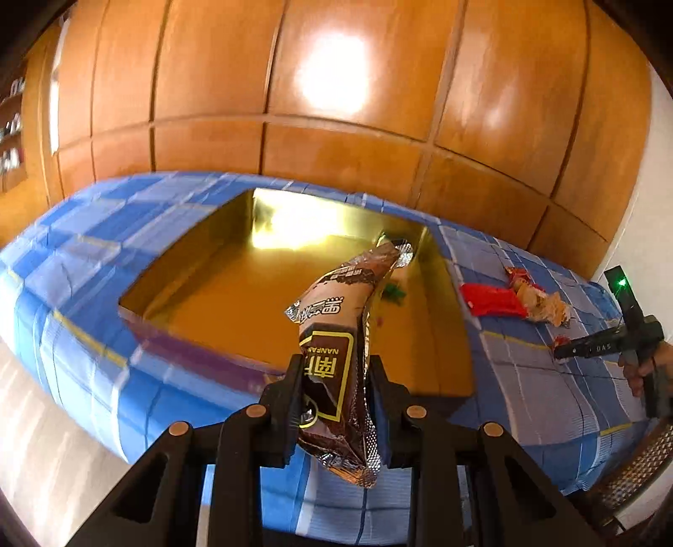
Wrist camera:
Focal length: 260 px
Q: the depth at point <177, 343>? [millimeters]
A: 156 mm
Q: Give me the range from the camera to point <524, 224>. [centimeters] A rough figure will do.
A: 55 cm
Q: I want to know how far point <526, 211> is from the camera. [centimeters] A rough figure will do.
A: 53 cm
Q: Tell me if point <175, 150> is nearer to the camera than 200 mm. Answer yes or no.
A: no
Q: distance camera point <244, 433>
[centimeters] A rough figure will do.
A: 6 cm
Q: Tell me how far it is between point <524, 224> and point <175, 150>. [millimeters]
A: 1005 mm
